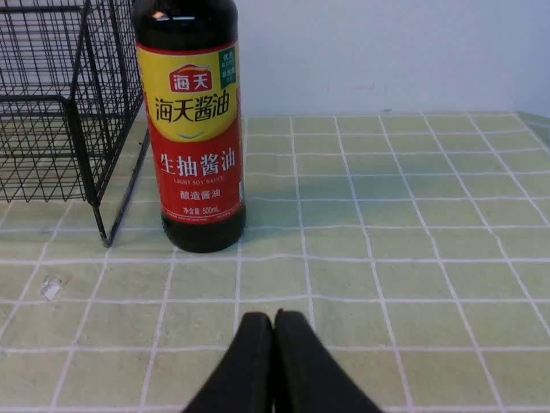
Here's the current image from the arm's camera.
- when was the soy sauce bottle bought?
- Can't tell from the photo
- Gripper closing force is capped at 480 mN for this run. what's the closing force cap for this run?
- 480 mN
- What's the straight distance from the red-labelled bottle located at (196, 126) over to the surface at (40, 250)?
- Just about 16.3 cm.
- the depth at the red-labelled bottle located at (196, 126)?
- 32.0 cm from the camera.
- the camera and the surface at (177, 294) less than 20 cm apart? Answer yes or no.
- No.
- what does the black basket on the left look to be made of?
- Metal wire
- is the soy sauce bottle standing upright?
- Yes, it's upright
